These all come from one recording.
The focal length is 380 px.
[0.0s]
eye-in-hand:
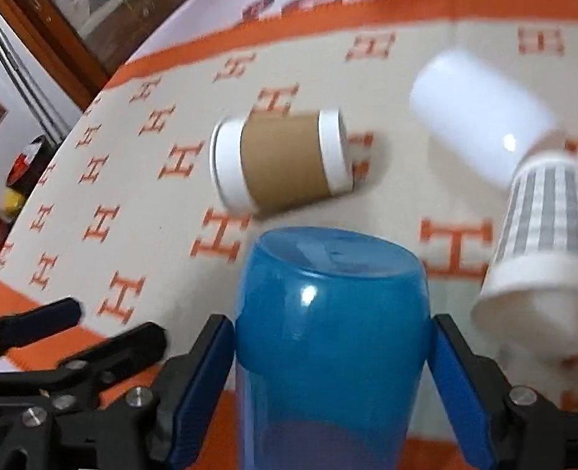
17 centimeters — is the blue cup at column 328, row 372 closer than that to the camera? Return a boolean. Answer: True
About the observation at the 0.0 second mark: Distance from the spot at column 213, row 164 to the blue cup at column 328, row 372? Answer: ~17.2 centimeters
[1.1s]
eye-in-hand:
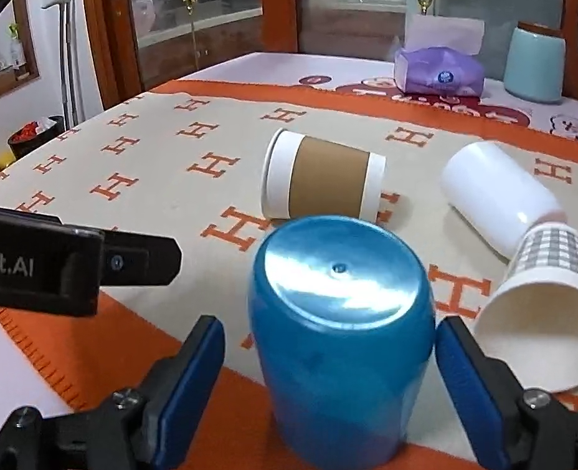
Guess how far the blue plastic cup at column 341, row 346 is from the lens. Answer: ~9.9 centimeters
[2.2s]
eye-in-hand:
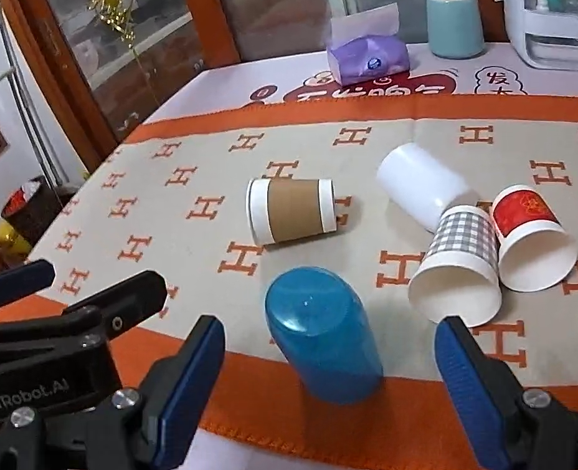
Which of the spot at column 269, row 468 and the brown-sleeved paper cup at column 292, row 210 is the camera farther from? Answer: The brown-sleeved paper cup at column 292, row 210
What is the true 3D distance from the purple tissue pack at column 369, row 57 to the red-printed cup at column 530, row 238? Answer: ~46.9 centimeters
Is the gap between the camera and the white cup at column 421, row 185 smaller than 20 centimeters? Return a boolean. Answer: False
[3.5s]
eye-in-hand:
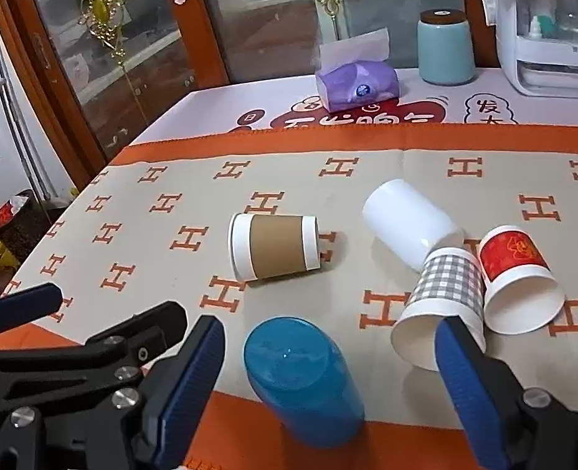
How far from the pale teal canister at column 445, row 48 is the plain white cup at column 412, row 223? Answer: ~44.1 centimeters
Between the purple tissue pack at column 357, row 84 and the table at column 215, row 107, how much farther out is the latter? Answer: ~20.3 centimeters
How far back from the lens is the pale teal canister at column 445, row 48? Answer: ~58.7 centimeters
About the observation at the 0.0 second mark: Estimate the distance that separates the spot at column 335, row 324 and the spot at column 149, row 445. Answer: ~5.7 centimeters
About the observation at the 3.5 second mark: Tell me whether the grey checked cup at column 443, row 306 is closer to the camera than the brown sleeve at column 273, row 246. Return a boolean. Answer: True
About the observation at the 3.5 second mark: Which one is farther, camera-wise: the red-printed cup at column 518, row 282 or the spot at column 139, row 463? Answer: The red-printed cup at column 518, row 282
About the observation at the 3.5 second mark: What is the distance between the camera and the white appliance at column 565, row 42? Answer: ~44.2 centimeters
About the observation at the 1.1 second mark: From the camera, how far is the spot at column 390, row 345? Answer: ~9.9 centimeters
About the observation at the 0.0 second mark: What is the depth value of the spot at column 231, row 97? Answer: ~39.7 centimeters
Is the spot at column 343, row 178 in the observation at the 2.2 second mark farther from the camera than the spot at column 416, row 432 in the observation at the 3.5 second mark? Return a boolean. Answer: True
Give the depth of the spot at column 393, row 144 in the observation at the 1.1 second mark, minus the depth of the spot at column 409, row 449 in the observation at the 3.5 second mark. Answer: 16.5 centimeters
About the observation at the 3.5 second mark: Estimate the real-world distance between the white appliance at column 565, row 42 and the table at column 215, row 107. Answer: ~72.4 centimeters
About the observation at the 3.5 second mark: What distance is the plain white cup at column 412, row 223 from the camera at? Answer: ~34.0 centimeters
